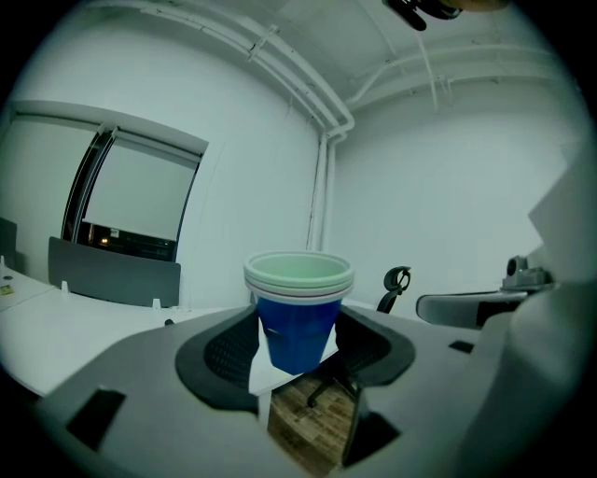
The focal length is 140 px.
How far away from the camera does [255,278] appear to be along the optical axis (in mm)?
72

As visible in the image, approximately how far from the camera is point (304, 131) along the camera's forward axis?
1385 mm

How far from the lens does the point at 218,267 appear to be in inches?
31.68

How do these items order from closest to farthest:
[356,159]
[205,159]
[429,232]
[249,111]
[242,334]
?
[242,334] < [205,159] < [249,111] < [429,232] < [356,159]

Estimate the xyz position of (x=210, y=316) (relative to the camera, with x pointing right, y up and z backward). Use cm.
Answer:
(-5.2, -4.5, -6.9)

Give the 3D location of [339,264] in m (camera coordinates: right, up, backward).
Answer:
(0.028, -0.018, -0.100)

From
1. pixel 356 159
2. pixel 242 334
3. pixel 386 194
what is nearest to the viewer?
pixel 242 334

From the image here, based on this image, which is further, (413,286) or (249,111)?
(413,286)

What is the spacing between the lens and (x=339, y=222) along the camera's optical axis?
1.559m

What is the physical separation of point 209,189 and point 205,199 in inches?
2.56

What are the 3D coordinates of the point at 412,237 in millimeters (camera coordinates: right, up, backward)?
(1026, 20, -1091)

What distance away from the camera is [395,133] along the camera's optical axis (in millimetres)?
1265

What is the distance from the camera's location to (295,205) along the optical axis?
1.285 meters

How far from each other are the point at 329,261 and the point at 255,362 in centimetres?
51.0

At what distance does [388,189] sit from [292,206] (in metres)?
1.005

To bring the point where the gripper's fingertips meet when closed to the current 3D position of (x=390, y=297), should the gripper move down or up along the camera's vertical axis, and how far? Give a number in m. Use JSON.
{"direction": "down", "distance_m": 0.264}

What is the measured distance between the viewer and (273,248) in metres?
1.114

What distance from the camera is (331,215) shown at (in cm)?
157.5

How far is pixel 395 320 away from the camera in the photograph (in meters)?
0.064

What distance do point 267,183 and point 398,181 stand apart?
129.1cm

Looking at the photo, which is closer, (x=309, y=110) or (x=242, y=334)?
(x=242, y=334)

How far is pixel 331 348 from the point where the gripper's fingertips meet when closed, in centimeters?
58.9

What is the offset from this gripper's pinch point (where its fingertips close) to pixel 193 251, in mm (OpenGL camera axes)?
(-612, -14, -586)

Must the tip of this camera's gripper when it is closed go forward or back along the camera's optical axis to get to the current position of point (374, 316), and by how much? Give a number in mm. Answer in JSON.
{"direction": "back", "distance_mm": 35}

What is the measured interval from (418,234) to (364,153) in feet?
3.724

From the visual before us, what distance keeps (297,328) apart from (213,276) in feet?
2.953
